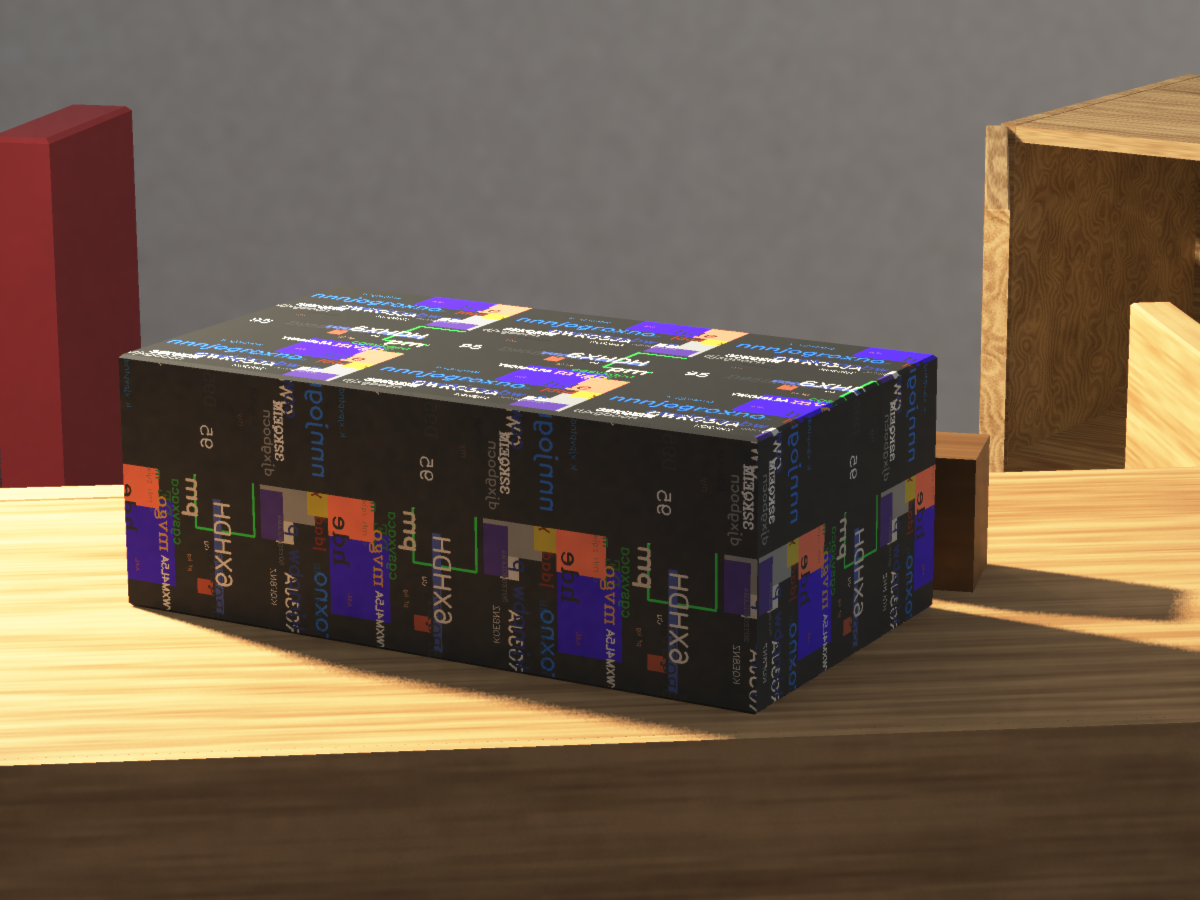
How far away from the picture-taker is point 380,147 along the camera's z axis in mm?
5418

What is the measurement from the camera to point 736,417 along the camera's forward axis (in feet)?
2.452

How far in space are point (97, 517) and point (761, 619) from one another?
0.767ft

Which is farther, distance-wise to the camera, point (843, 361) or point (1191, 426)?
point (1191, 426)

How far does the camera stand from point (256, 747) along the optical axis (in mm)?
727

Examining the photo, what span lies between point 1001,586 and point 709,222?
425.4 cm

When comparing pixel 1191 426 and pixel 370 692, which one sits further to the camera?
pixel 1191 426

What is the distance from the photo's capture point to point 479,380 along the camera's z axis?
0.783 m

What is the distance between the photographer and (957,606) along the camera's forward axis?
32.38 inches

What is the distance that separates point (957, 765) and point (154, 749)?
0.171 m

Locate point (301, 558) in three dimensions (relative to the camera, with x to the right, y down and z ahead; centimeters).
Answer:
(-6.9, 2.5, 79.7)

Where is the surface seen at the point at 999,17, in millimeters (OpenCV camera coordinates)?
(549, -594, 4721)

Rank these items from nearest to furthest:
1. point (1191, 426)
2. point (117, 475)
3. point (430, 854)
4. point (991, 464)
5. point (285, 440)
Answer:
point (430, 854)
point (285, 440)
point (1191, 426)
point (991, 464)
point (117, 475)

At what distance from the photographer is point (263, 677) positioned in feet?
2.534

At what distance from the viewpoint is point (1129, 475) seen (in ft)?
3.084

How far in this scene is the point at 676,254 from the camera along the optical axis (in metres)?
5.123

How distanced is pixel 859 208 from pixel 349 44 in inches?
37.69
